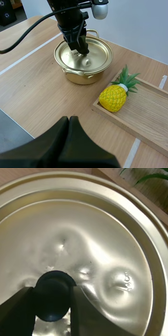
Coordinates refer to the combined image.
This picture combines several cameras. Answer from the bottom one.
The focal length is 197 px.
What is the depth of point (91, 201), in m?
0.140
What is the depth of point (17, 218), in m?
0.144
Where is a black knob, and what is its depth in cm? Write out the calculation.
Pixel: (53, 293)
Edge pixels: (45, 320), (58, 270)
Span in the image = √((58 − 45)² + (320 − 270)²) = 52 px
True span ≈ 3.2 cm
Depth = focal length × true span ÷ span in the image = 197 × 3.2 ÷ 52 = 12.1 cm
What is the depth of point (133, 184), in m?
0.201
